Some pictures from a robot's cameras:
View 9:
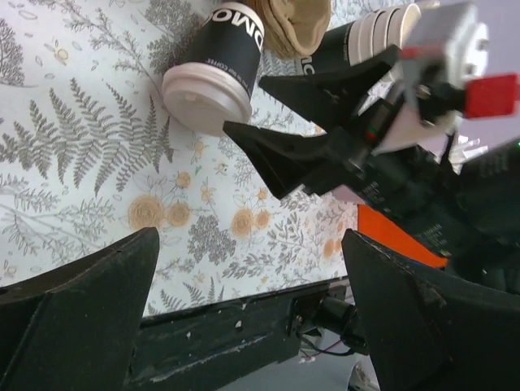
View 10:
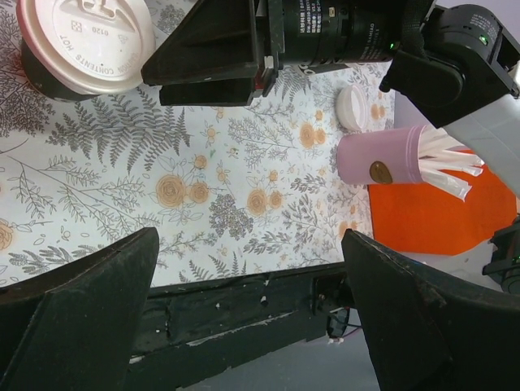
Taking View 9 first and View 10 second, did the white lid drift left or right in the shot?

right

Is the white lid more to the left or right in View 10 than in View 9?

right

